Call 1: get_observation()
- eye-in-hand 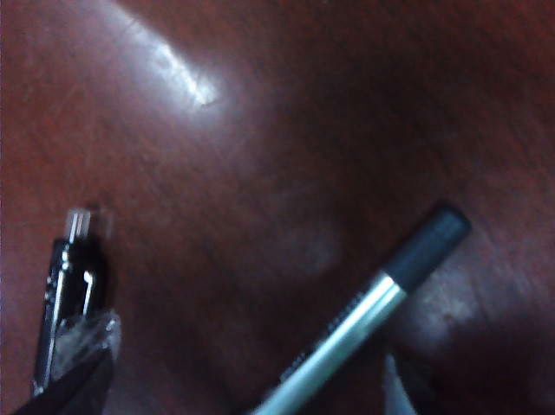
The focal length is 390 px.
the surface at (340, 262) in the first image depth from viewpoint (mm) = 106
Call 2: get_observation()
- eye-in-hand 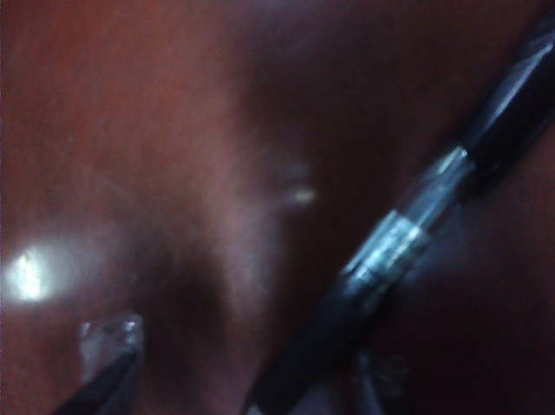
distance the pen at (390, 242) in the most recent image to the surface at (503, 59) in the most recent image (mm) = 47
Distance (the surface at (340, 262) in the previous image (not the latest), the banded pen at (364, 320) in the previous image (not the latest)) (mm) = 17
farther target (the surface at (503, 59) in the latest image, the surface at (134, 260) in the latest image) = surface at (134, 260) in the latest image
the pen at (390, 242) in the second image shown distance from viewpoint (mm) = 90
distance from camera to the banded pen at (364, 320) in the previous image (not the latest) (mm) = 95
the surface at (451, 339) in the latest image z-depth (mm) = 97
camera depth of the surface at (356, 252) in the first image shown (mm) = 105
